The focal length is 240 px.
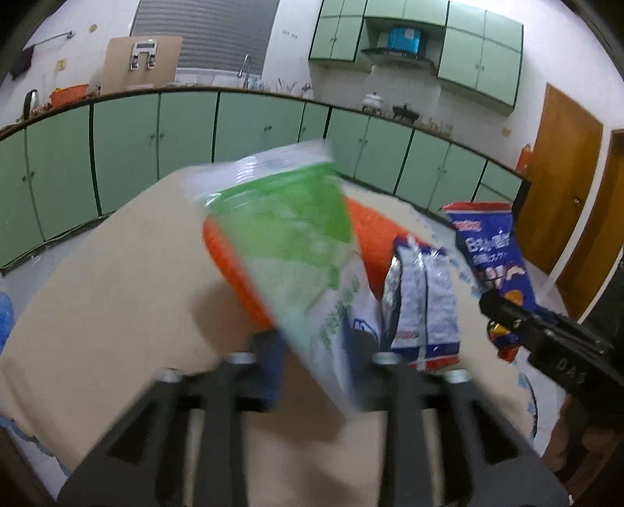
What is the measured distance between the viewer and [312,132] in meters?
2.25

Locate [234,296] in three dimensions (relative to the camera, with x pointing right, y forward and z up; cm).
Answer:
(-7.6, 21.3, -3.7)

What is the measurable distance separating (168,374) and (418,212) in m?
2.39

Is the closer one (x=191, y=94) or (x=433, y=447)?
(x=433, y=447)

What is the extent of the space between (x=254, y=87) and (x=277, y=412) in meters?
2.64

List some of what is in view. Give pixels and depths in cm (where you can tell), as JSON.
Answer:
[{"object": "green bag", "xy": [284, 234]}, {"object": "chip bag", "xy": [487, 241], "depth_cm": 14.5}, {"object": "orange basket", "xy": [374, 234], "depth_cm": 23.8}, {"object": "table", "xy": [117, 292], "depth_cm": 17.8}]

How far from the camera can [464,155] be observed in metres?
1.69

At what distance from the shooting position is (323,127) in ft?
7.69

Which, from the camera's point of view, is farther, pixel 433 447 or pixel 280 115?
pixel 280 115

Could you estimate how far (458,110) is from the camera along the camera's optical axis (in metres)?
1.92

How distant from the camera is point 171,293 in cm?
19.8

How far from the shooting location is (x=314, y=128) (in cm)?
224.6

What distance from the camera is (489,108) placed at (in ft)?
5.52

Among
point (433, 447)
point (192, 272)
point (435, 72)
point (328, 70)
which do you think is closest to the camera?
point (433, 447)

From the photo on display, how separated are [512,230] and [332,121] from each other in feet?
8.54

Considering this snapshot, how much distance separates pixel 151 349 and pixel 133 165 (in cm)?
147.2

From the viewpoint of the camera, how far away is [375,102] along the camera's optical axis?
2.16 meters

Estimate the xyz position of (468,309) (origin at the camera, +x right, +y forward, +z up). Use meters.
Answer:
(0.193, 0.255, -0.067)
